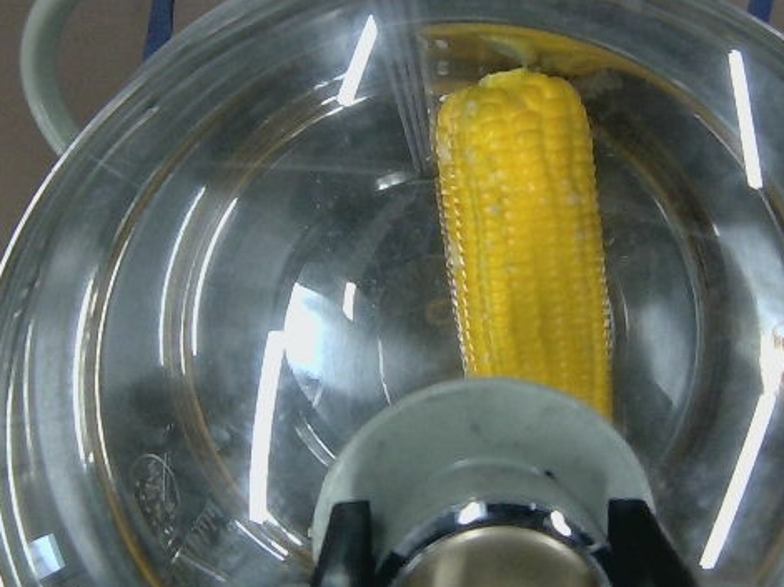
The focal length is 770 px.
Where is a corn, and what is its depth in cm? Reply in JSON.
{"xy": [518, 193], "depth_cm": 23.5}
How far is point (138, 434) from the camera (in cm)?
22.6
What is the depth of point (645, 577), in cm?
12.7
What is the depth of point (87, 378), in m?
0.204
